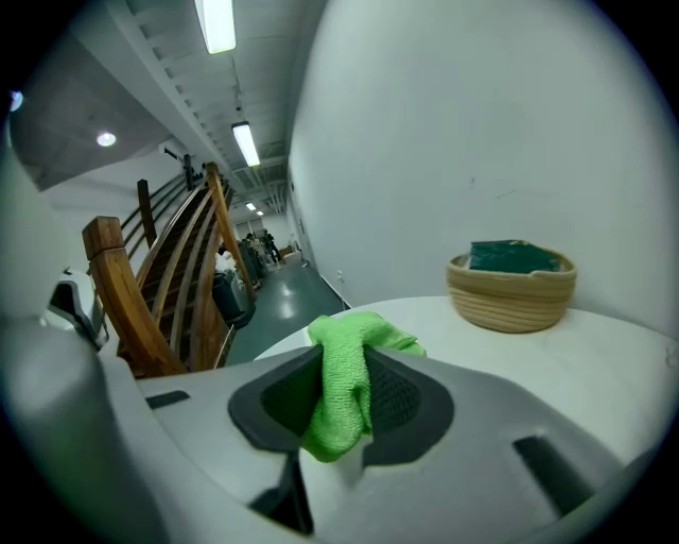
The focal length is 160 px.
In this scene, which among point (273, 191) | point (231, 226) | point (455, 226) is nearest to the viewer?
point (455, 226)

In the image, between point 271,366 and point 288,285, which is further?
point 288,285

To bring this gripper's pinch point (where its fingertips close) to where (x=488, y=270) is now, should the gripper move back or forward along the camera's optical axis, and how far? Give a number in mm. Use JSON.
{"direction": "forward", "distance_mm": 78}

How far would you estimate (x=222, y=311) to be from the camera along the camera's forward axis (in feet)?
5.451

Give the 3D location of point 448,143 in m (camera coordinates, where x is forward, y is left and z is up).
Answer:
(0.279, -0.252, 0.294)

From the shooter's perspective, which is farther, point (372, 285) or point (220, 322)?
point (220, 322)

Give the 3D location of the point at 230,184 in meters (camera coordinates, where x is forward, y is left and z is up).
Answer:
(2.927, 2.510, 1.884)

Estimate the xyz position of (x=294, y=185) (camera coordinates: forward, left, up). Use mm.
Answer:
(2610, 853, 1478)

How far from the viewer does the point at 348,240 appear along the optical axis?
43.12 inches

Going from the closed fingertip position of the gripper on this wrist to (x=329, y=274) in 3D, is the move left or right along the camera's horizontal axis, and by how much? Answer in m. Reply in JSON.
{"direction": "left", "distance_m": 0.158}

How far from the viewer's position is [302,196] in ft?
7.194

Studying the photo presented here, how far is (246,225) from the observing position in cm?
411.3

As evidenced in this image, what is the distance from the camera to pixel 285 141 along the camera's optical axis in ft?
7.503

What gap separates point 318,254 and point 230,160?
2554 millimetres

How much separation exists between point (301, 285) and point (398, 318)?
8.746 ft

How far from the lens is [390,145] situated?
44.4cm

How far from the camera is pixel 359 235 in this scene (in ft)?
2.994

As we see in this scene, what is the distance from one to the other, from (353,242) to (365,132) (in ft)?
2.050

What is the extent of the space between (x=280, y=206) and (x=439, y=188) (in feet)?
14.812

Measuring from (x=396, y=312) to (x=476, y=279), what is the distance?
15.2cm

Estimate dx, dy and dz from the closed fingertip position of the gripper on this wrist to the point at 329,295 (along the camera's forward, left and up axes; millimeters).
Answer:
(2080, 168, -336)

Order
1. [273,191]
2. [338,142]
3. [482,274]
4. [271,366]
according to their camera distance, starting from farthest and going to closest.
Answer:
[273,191], [338,142], [482,274], [271,366]

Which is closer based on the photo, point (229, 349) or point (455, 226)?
point (455, 226)

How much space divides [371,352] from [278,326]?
189.9 cm

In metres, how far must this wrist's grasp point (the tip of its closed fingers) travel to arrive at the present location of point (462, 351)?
0.186

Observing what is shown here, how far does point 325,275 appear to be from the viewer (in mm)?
2449

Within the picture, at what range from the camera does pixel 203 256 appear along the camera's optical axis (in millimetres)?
1508
